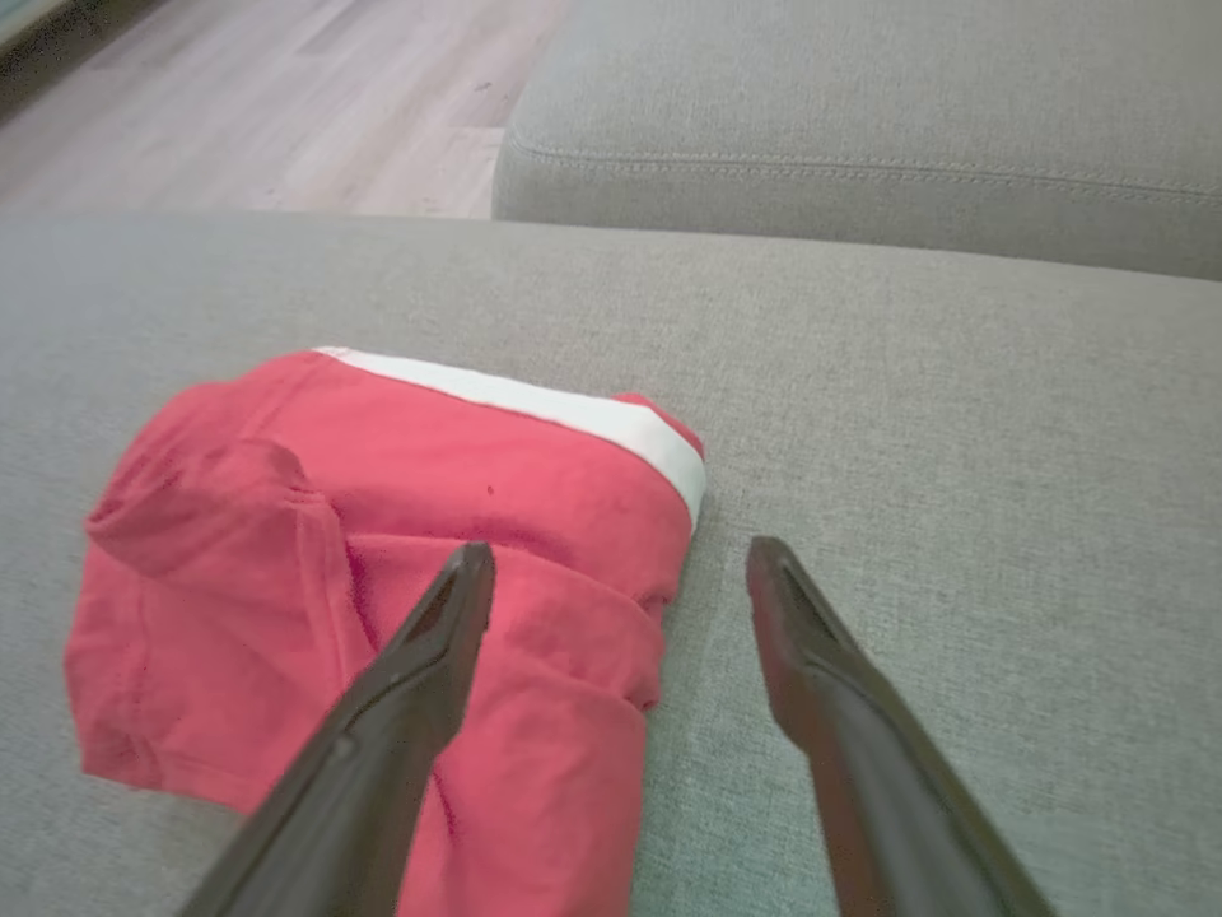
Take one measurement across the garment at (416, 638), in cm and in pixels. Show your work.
Real size ≈ 15.5 cm
Edges: (83, 583), (657, 679)
Size in the image = √((657 - 83)² + (679 - 583)²) = 582 px
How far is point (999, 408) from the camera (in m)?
0.222
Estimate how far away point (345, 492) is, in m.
0.168
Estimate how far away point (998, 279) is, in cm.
27.6
